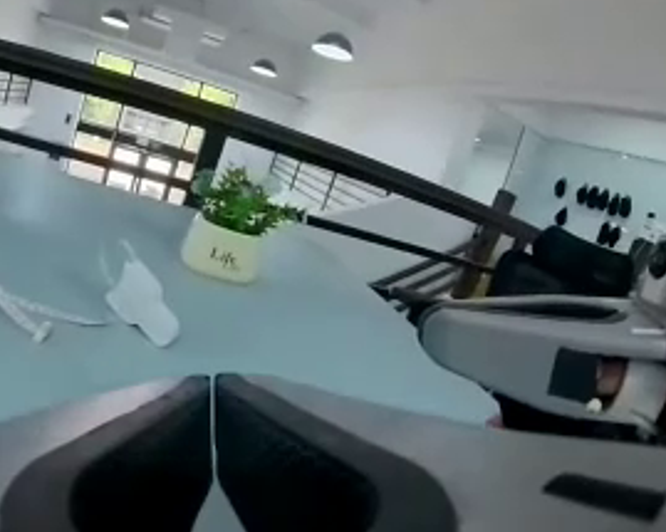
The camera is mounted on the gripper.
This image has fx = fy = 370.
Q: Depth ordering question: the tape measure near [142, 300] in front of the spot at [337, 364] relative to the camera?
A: Yes.
